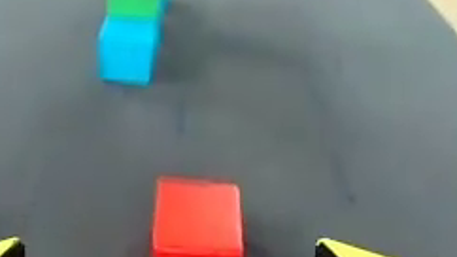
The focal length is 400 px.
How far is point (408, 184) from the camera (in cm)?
19.0
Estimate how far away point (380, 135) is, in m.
0.218
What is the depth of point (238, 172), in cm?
18.8
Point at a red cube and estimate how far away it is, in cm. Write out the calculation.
Location: (199, 214)
Edges: (153, 232), (242, 232)
Apparent size = 242 − 153 = 89 px
True size ≈ 2.9 cm
Depth = focal length × true size ÷ apparent size = 400 × 2.9 ÷ 89 = 13.0 cm
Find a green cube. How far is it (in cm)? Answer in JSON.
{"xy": [131, 0], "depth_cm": 21.8}
